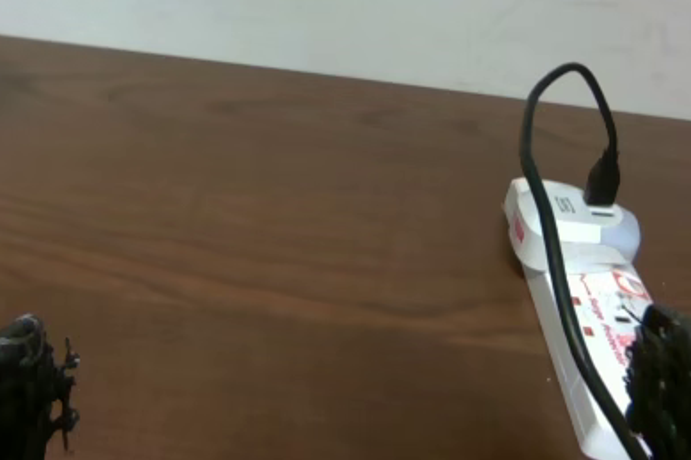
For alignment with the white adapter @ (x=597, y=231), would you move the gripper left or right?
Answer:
right
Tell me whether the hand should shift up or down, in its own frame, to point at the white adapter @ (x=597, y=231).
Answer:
down
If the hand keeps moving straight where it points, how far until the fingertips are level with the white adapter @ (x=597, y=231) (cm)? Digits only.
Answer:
21.5
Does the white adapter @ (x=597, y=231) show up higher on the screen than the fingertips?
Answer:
yes
